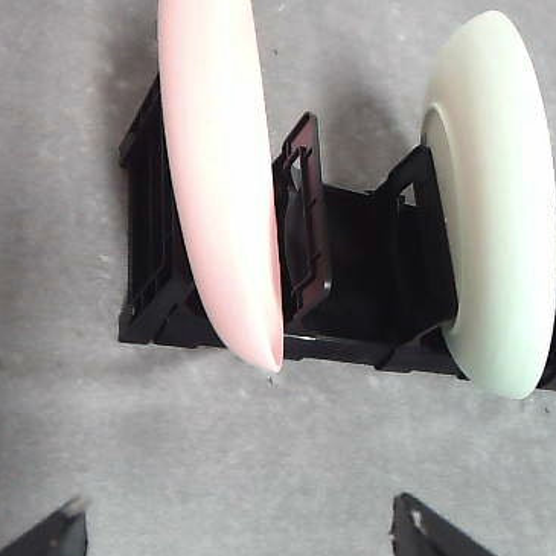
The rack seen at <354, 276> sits 328 mm from the gripper's fingertips.
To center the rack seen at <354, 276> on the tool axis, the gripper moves 69 mm right and 36 mm down.
